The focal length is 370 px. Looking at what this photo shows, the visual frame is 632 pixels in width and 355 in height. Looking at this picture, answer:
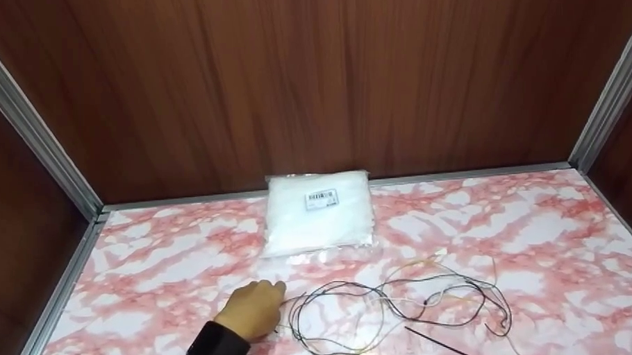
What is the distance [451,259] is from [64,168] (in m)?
0.838

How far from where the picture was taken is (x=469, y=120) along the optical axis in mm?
807

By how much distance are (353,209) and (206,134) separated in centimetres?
35.6

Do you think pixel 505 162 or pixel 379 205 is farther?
pixel 505 162

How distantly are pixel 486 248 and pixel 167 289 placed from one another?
0.625 meters

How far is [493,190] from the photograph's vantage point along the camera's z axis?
0.822 meters

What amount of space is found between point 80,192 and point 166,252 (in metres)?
0.275

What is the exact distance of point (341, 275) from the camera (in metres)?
0.701

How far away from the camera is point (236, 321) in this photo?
523 millimetres

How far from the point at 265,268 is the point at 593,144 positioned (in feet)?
2.632

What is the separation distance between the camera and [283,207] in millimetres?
790

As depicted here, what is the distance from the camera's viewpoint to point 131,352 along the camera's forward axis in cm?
63.1

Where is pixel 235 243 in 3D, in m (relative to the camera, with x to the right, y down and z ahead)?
(-0.167, 0.138, 0.776)

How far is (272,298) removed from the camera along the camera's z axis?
1.912 feet

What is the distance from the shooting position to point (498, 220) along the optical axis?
2.498 ft

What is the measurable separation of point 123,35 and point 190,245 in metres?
0.422

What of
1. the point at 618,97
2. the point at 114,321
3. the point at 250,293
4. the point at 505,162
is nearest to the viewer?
the point at 250,293

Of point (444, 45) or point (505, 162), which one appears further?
point (505, 162)

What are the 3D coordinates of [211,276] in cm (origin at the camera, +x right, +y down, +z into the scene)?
(-20.3, 19.3, 72.5)

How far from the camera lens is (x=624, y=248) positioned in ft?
2.244

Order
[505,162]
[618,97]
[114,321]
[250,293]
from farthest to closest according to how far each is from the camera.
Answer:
[505,162] > [618,97] > [114,321] > [250,293]

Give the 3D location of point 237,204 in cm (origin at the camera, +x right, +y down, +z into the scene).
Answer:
(-18.1, 6.2, 85.6)

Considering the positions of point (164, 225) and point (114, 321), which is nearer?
point (114, 321)
